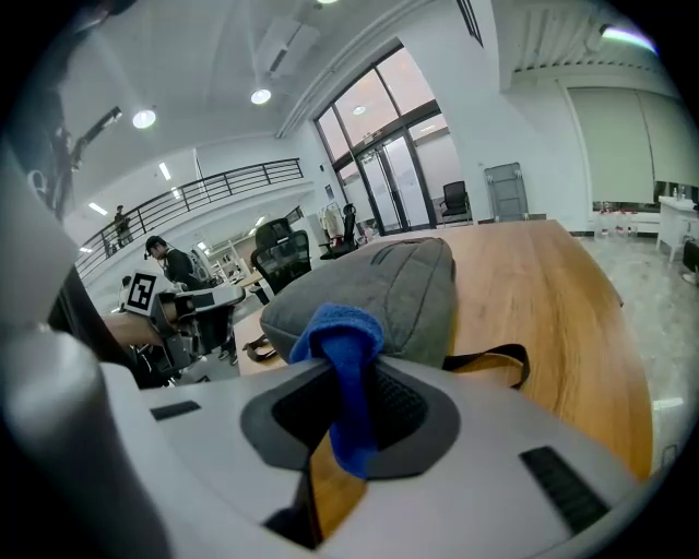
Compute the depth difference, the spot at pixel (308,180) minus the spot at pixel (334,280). Roughly 5.19 meters farther from the camera.
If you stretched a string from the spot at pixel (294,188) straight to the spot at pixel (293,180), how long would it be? Around 0.26 meters.
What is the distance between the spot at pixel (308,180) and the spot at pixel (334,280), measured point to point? 6.37 meters
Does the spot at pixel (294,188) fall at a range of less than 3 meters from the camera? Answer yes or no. No
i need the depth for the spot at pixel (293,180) The depth is 5.05 meters.
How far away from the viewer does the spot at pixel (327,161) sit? Looks like 4.75 meters.
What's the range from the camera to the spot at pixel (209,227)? The camera is 4.34 meters from the spot at pixel (209,227).
